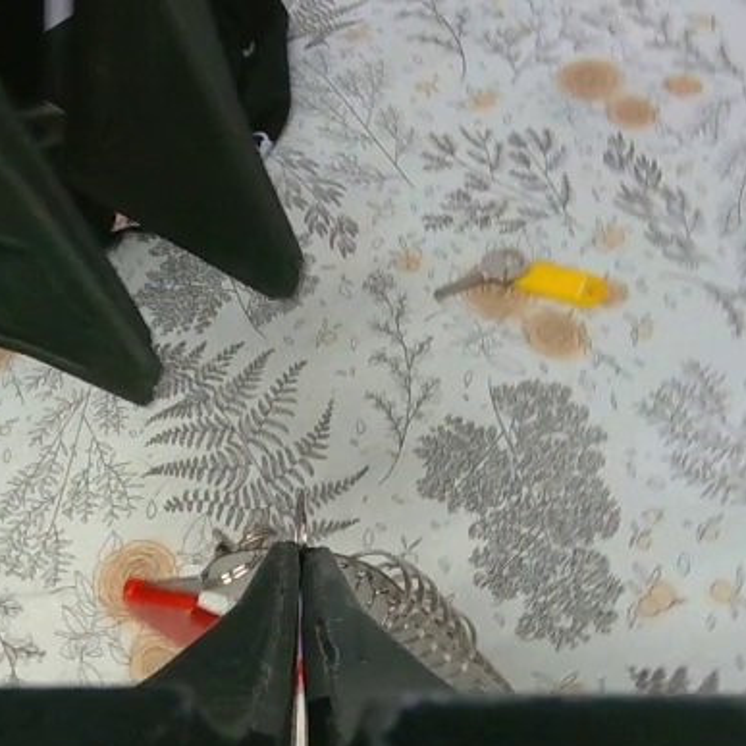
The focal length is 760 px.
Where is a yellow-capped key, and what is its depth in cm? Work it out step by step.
Pixel: (550, 280)
Endpoints: (523, 273), (607, 295)
Size in pixels = √((607 − 523)² + (295 − 273)²) = 87 px
Physical size ≈ 4.4 cm
Distance = focal length × physical size ÷ size in pixels = 760 × 4.4 ÷ 87 = 38.4 cm
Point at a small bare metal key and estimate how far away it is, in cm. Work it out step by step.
Pixel: (502, 265)
Endpoints: (438, 298), (522, 256)
Size in pixels = √((522 − 438)² + (298 − 256)²) = 94 px
Physical size ≈ 5.2 cm
Distance = focal length × physical size ÷ size in pixels = 760 × 5.2 ÷ 94 = 42.0 cm
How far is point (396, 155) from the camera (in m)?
0.458
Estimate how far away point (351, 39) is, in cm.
52.1
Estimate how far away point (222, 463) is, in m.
0.370
